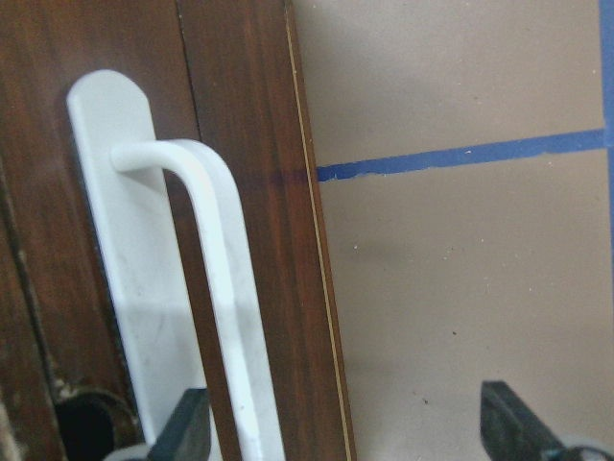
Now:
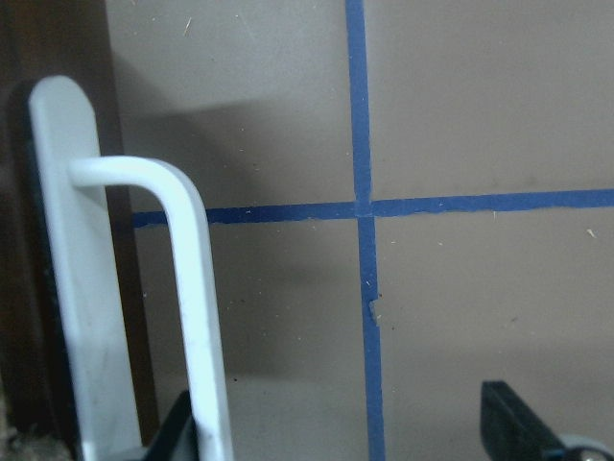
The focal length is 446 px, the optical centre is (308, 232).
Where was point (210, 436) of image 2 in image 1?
moved
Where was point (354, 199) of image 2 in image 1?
[603, 125]
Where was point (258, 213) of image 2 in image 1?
[480, 153]
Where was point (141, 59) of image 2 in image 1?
[345, 0]
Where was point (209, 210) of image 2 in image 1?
[421, 155]
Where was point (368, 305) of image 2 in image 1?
out of view
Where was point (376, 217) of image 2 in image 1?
out of view
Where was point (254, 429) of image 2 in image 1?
[476, 385]
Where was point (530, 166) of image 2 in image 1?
out of view
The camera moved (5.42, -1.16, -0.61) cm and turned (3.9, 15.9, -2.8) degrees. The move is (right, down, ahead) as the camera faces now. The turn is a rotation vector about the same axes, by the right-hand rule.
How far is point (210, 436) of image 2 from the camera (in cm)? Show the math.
In image 1: it moved, so can't triangulate
Estimated depth ≈ 13.0 cm
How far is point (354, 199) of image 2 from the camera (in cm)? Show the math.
In image 1: (603, 125)
Lens distortion: small
With the camera's turn undone = (603, 125) rotated by (-3.9, -15.9, 2.8) degrees = (450, 178)
Parallax in x = 450 - 354 = 96 px
Pixels from centre = 450 - 308 = 142 px
Depth = (focal length · move right - pixels from centre · move ahead) / parallax = (446 · 5.42 - 142 · (-0.61)) / 96 = (2417.32 - (-86.62)) / 96 = 2503.94 / 96 = 26.1 cm
